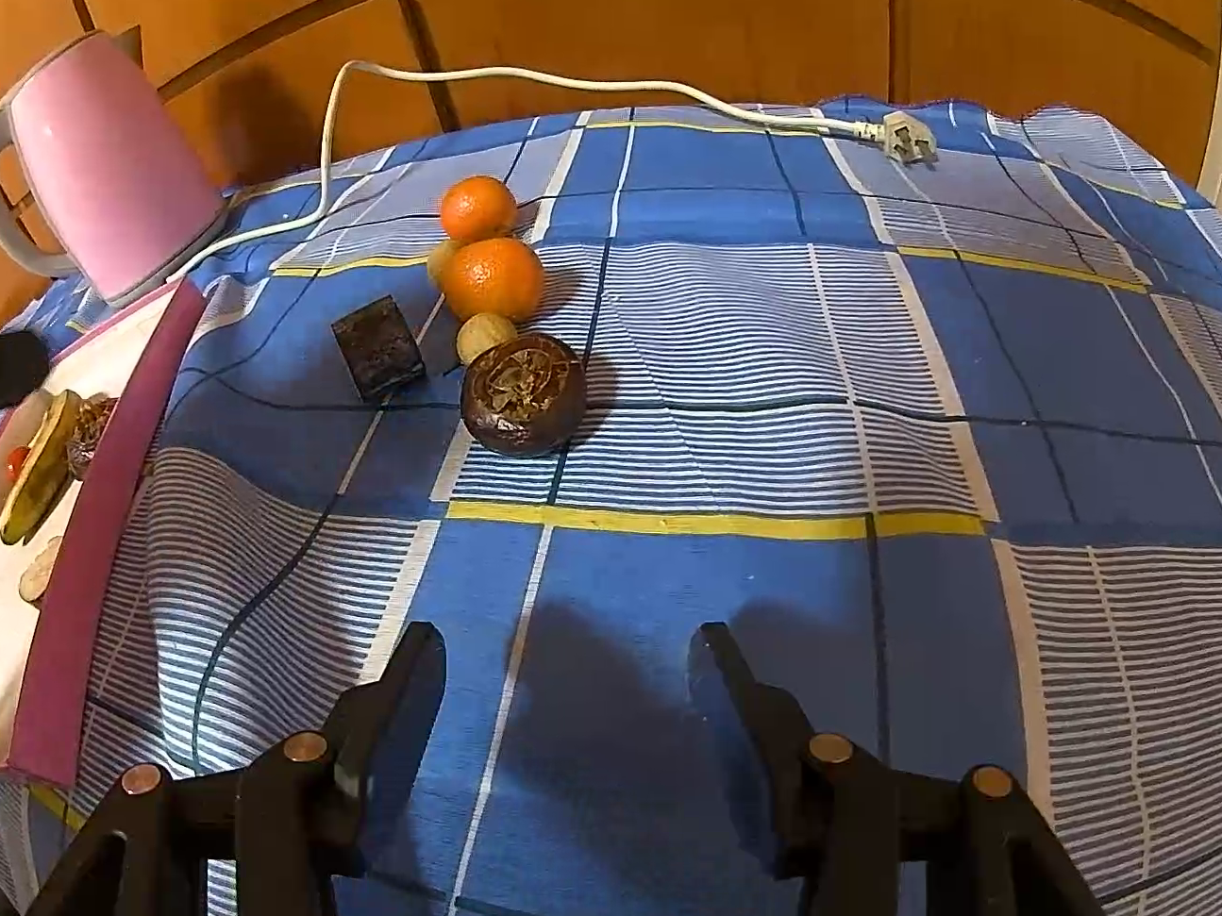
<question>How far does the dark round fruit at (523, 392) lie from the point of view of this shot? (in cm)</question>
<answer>Approximately 17.7 cm.</answer>
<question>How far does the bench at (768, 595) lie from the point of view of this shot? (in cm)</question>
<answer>Approximately 14.2 cm.</answer>
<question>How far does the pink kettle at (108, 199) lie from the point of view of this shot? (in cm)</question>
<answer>Approximately 30.9 cm.</answer>
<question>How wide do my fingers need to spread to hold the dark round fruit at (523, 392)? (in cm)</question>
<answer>Approximately 4.0 cm.</answer>
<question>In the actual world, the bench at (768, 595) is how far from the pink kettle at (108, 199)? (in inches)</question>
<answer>Approximately 20.0 in.</answer>
